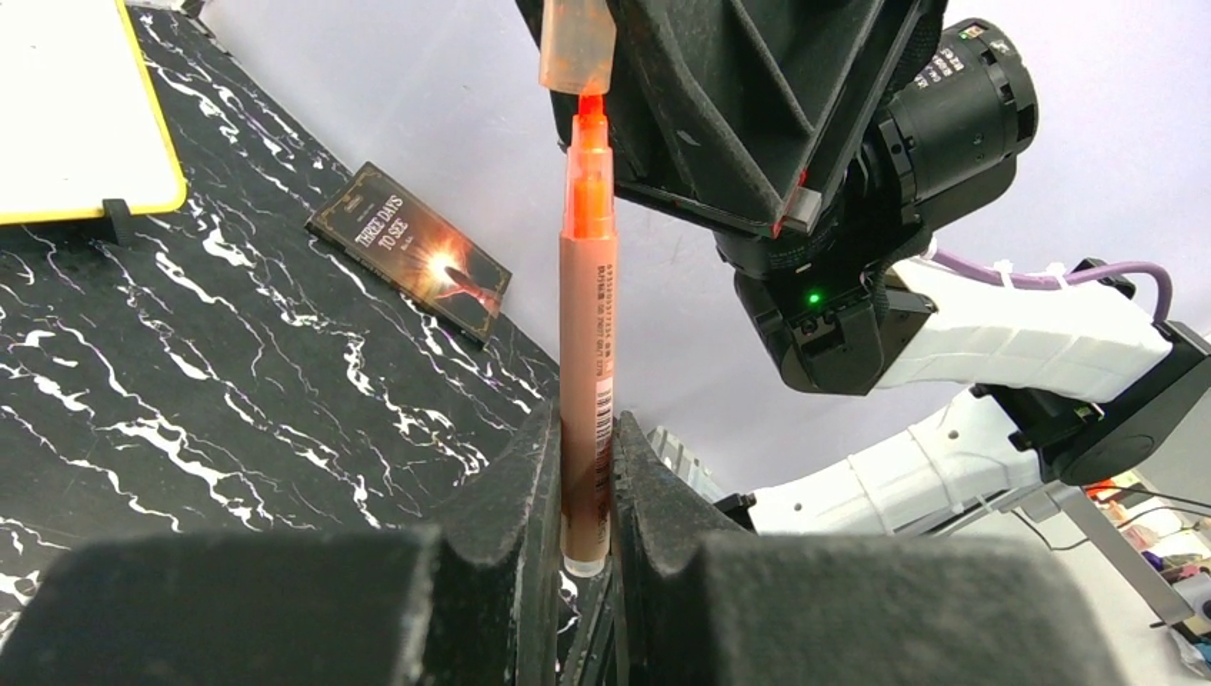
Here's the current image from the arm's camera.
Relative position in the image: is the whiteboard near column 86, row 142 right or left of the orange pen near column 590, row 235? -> Left.
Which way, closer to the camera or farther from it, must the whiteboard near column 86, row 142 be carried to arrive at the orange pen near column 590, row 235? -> Closer.
